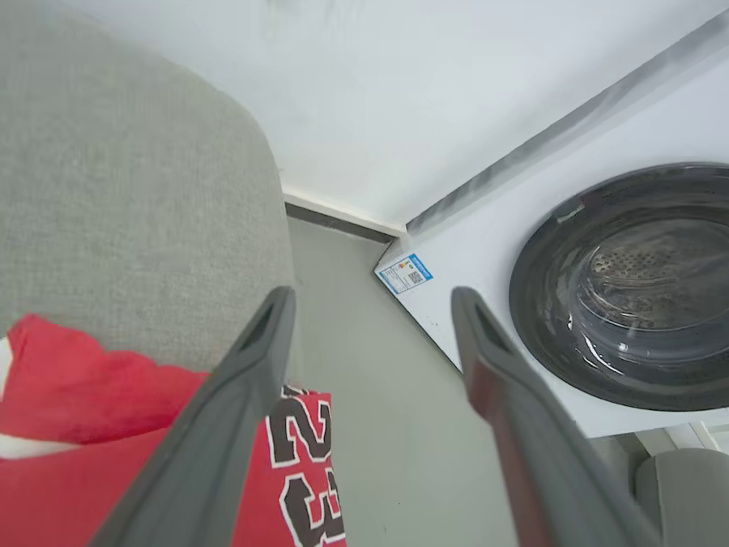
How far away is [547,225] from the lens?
638 millimetres

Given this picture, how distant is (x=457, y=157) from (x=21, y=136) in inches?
25.86

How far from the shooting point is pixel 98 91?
26.4cm

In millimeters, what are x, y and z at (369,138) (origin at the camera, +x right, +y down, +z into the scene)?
(9, -225, 662)

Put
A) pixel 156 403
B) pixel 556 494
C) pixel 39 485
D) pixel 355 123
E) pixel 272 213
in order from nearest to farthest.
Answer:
pixel 556 494, pixel 39 485, pixel 156 403, pixel 272 213, pixel 355 123

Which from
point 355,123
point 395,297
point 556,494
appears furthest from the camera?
point 395,297

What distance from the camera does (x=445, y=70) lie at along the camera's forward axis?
0.57m

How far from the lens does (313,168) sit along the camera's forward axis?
69.6 cm

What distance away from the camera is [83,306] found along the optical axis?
199 mm

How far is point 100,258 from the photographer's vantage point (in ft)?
0.70

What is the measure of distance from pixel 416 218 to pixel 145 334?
0.73 metres

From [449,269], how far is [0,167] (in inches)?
26.88

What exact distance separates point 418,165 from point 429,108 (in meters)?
0.13

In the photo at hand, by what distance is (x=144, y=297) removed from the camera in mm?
223

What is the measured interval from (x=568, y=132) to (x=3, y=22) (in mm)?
696

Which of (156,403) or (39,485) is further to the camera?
(156,403)

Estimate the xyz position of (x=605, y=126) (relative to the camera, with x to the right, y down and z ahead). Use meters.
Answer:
(0.354, -0.216, 0.573)

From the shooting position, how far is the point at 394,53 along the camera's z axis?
534 mm

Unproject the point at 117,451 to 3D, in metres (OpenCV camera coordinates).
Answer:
(-0.105, 0.076, 0.166)

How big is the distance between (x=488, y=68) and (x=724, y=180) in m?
0.36

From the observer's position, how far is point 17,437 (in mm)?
158

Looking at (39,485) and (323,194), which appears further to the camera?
(323,194)

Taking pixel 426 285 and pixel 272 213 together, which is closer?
pixel 272 213
